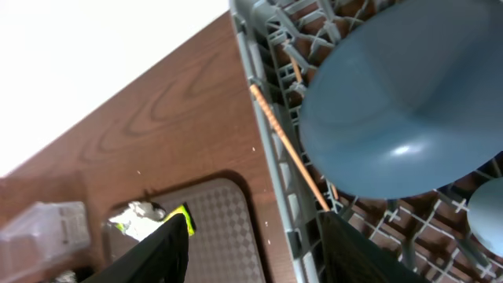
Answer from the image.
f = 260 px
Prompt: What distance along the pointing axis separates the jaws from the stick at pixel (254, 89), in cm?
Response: roughly 23.3 centimetres

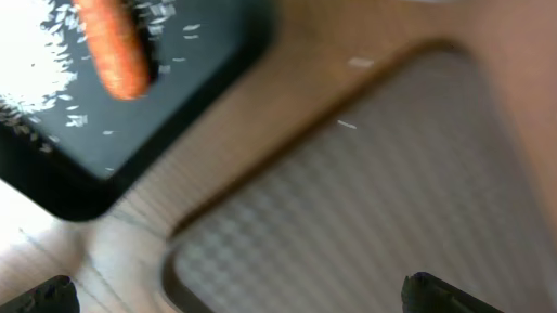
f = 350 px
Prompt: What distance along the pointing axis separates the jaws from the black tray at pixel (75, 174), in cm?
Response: roughly 15.5 centimetres

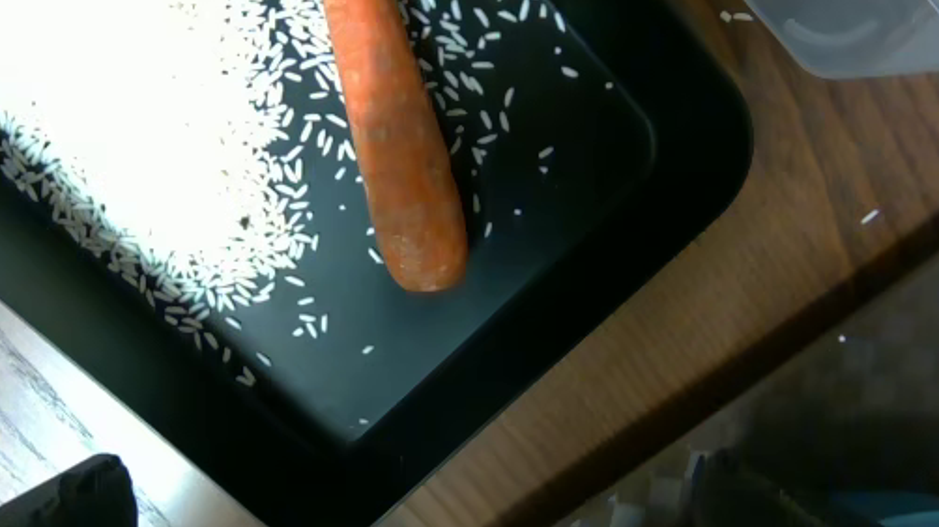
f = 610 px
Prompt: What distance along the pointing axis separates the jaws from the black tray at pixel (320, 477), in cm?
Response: roughly 9.2 centimetres

